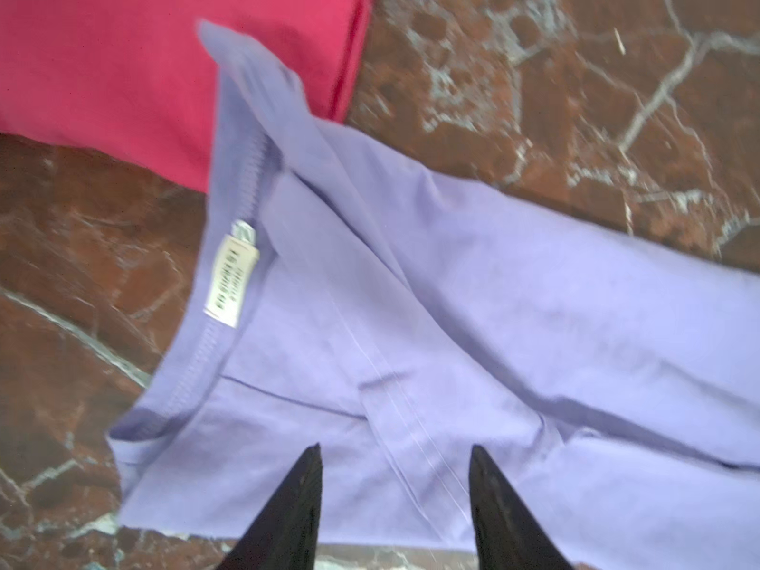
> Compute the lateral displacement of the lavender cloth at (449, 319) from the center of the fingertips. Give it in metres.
right by 0.032 meters
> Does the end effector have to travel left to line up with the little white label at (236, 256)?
yes
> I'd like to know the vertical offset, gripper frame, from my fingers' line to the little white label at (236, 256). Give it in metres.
up by 0.031 meters
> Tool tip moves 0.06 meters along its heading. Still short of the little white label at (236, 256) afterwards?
yes
